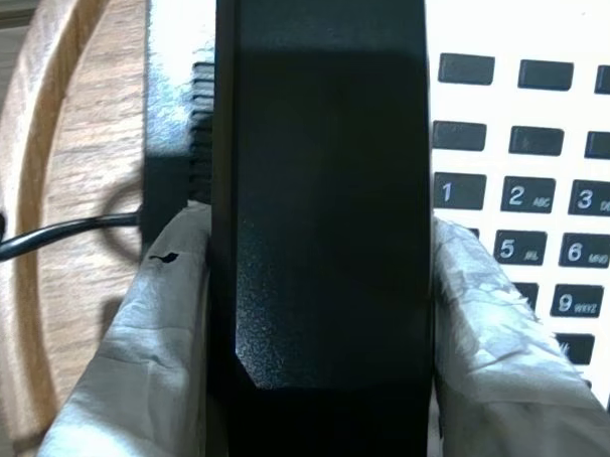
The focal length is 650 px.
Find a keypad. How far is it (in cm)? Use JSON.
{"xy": [528, 191], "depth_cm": 18.1}
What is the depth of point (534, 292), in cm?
18.9
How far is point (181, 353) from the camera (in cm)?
9.6
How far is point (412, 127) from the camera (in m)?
0.11
